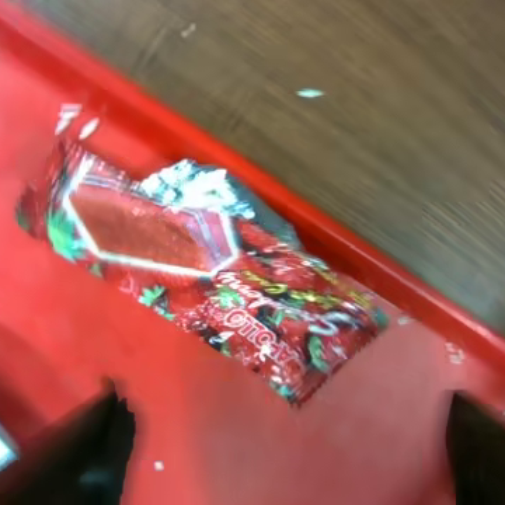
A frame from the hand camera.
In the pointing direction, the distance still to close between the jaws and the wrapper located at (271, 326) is 2.7 inches.
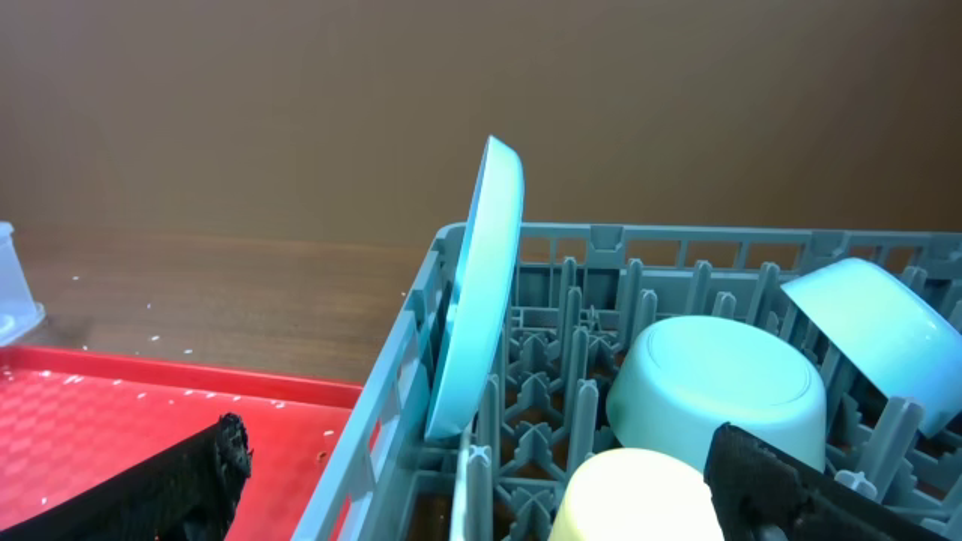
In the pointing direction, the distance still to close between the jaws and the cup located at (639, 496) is 1.8 inches.
